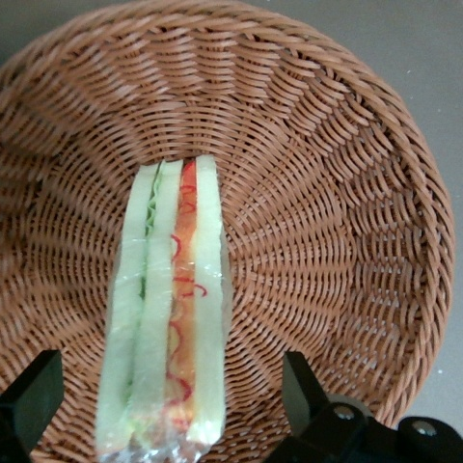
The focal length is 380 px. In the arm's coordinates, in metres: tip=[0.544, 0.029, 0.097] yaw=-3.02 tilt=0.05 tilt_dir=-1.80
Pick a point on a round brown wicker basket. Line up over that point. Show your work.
Round brown wicker basket: at (339, 224)
Spot straight below the gripper: (175, 356)
Gap right in the picture ≈ 0.103 m
Gap up in the picture ≈ 0.049 m
Picture right, in the arm's axes = (cos(yaw), sin(yaw)) = (cos(-3.02), sin(-3.02)) = (-0.993, -0.121)
Picture up, in the arm's axes = (-sin(yaw), cos(yaw)) = (0.121, -0.993)
Move = gap right × picture right + gap up × picture up = 0.103 × (-0.993, -0.121) + 0.049 × (0.121, -0.993) = (-0.096, -0.061) m
Target = tip + move = (0.544, 0.029) + (-0.096, -0.061) = (0.448, -0.032) m
Length of the move = √((-0.096)² + (-0.061)²) = 0.114 m
Lined up already (within 0.02 m)? 0.114 ≥ 0.02, so no
